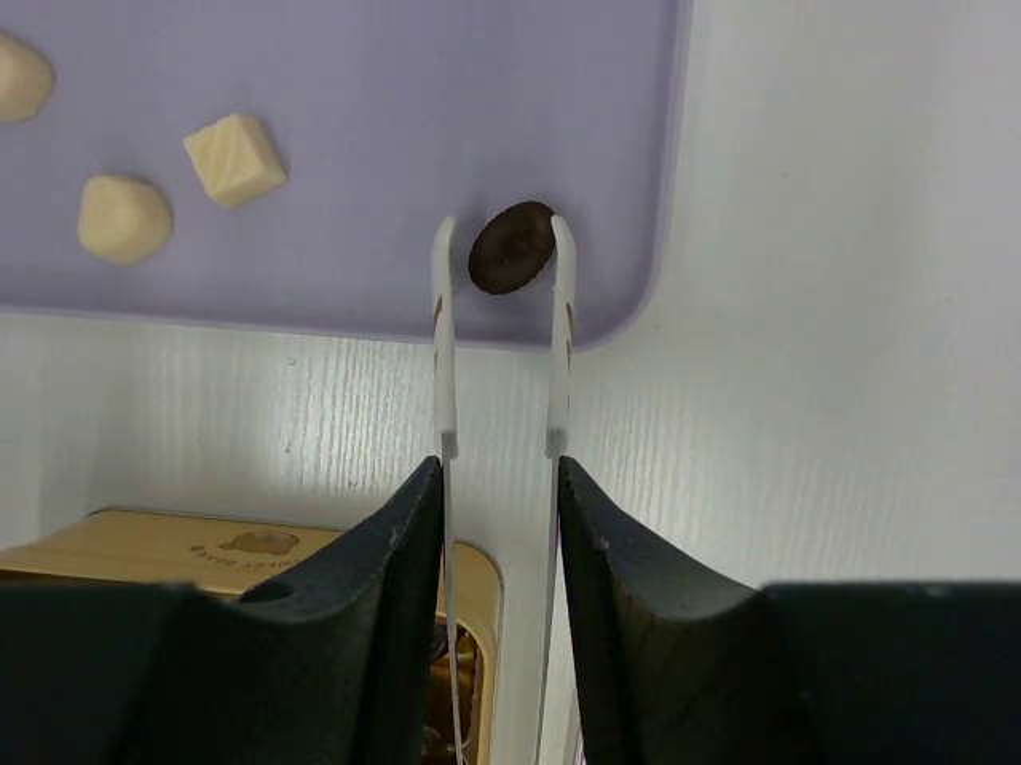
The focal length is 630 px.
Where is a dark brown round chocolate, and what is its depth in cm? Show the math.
Location: (516, 243)
Endpoints: (475, 285), (551, 210)
Span in pixels = √((551 − 475)² + (285 − 210)²) = 107 px
True span ≈ 3.8 cm
Depth = focal length × true span / span in pixels = 630 × 3.8 / 107 = 22.4 cm
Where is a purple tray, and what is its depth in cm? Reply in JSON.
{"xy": [409, 112], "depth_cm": 23.1}
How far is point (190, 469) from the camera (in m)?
0.25
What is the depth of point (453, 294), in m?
0.24
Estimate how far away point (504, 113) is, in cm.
22.9
